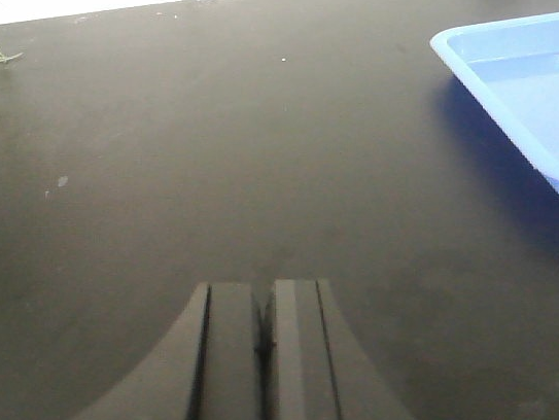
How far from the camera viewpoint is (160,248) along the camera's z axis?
1.061 ft

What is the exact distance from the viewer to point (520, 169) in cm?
34.4

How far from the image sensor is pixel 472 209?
1.048ft

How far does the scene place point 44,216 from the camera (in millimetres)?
365

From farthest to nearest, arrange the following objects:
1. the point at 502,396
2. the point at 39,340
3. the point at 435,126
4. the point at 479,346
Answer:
the point at 435,126
the point at 39,340
the point at 479,346
the point at 502,396

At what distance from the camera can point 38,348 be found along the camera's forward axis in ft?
0.892

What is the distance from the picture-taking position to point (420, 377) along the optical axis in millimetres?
235

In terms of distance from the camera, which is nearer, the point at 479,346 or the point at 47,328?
the point at 479,346

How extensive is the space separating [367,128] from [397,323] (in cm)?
19.5

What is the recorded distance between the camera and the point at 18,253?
335mm

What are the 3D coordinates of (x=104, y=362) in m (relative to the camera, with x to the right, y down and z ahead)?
(-0.089, 0.078, 0.260)

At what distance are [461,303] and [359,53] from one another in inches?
13.41

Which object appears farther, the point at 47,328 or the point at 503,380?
the point at 47,328

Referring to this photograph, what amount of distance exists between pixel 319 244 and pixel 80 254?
155mm

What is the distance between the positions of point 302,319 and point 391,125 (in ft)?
1.102

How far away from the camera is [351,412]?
0.074 metres

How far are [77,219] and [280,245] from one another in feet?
0.497

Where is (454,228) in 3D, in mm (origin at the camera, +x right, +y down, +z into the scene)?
(104, 11, 308)

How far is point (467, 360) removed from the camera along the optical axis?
0.239m

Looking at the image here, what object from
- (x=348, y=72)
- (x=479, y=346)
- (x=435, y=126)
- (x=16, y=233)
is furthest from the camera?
(x=348, y=72)

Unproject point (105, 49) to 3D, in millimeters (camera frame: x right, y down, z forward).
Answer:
(-221, -204, 633)

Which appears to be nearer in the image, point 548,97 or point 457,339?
point 457,339

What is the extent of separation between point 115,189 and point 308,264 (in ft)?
0.561
